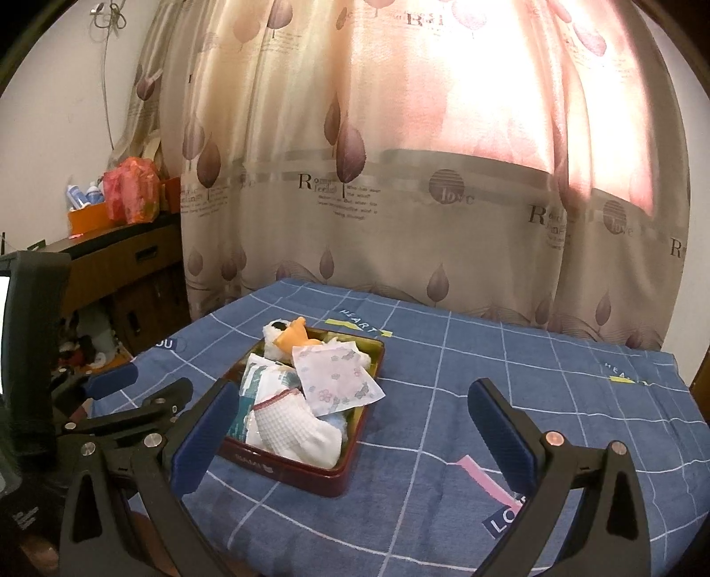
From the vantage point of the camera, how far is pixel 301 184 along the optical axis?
0.650 m

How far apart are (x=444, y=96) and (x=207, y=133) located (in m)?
0.620

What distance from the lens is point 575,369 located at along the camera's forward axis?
39.8 cm

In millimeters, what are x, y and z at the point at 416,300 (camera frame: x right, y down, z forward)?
(149, -3, 645)

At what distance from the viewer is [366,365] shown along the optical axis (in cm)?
36.8

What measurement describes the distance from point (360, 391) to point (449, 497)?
5.99 inches

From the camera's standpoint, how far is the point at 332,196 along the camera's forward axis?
61.7cm

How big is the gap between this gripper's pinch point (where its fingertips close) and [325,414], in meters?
0.160

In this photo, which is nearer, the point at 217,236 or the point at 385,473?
the point at 385,473

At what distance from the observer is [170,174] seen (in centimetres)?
79.9

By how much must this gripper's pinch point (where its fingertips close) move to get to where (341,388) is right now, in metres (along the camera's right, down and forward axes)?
(-0.014, 0.056, 0.153)

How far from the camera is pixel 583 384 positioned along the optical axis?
1.165 feet

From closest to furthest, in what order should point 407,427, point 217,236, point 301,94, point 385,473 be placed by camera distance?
point 385,473 → point 407,427 → point 301,94 → point 217,236

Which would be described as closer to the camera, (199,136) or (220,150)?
(199,136)

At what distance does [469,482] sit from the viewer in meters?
0.225

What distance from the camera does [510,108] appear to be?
15.82 inches

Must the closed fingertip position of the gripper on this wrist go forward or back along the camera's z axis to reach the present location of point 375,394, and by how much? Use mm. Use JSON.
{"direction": "forward", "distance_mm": 161}

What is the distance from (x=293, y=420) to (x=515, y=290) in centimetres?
54.9

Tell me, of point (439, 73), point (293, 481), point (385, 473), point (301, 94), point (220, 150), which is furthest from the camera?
point (220, 150)

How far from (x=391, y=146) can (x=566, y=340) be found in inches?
23.29

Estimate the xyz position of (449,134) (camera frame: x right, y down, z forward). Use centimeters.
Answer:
(20.2, -35.3, 47.5)

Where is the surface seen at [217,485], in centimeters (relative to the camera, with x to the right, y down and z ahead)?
(-13.8, 18.6, 20.6)

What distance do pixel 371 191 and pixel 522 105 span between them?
410mm

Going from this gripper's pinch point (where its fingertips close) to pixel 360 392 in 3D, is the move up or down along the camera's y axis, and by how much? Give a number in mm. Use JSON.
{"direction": "down", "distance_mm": 61}

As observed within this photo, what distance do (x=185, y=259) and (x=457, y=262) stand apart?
74.8 cm

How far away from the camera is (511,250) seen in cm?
52.0

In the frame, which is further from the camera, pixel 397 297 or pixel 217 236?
pixel 217 236
